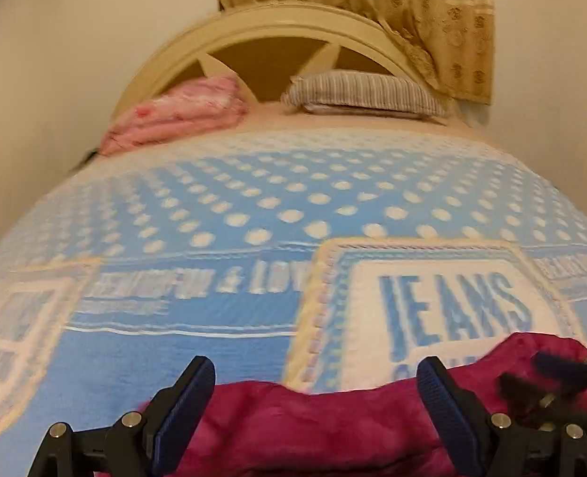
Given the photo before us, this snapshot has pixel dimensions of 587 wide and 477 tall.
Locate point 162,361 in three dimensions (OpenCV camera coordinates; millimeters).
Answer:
(-115, 101, 215)

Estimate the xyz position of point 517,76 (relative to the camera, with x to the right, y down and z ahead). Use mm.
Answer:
(1203, -981, 1068)

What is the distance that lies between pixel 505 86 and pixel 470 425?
179.5cm

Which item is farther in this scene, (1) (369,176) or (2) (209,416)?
(1) (369,176)

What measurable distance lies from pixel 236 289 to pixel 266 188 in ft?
0.78

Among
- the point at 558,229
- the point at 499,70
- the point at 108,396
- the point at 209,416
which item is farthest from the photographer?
the point at 499,70

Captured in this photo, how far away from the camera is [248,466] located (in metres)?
0.12

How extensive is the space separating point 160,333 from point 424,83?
1481 mm

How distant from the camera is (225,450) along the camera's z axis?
0.430 feet

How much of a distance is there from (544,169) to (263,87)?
64.98 inches

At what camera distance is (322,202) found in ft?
1.38

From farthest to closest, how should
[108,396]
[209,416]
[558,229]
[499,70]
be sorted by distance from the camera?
[499,70] → [558,229] → [108,396] → [209,416]

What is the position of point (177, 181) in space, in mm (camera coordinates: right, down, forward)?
(-237, -123, 556)

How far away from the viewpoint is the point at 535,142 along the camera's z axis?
1241 millimetres

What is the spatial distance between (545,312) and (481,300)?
0.294 feet

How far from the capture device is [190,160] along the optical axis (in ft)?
2.19

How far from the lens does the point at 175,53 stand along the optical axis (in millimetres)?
1147

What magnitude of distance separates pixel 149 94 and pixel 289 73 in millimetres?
727

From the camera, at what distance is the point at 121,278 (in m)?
0.31

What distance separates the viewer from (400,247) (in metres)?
0.33

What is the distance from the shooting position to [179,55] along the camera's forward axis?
3.785 ft

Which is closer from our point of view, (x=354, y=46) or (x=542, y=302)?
(x=542, y=302)
